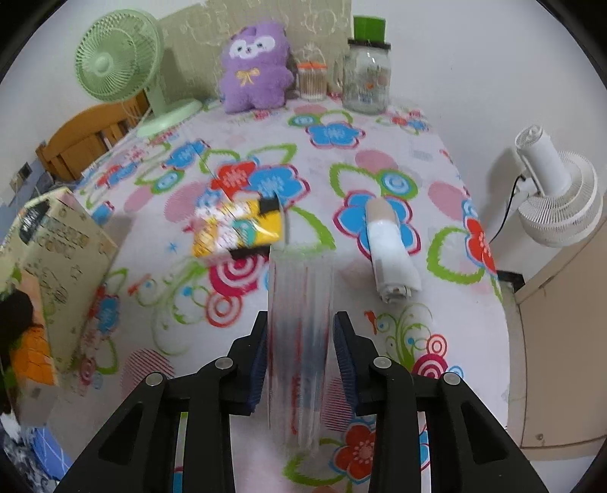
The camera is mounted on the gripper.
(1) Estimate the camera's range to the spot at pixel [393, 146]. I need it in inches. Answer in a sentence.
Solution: In camera coordinates, the spot at pixel [393, 146] has a depth of 10.8 in.
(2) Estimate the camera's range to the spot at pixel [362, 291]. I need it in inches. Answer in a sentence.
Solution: In camera coordinates, the spot at pixel [362, 291] has a depth of 6.5 in.
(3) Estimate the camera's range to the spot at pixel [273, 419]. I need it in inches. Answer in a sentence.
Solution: In camera coordinates, the spot at pixel [273, 419] has a depth of 4.2 in.
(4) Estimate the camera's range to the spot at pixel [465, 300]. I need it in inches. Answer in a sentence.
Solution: In camera coordinates, the spot at pixel [465, 300] has a depth of 6.0 in.
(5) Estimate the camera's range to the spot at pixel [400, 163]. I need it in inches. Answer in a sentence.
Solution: In camera coordinates, the spot at pixel [400, 163] has a depth of 9.9 in.
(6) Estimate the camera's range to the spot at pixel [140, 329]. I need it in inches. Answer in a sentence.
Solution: In camera coordinates, the spot at pixel [140, 329] has a depth of 6.0 in.
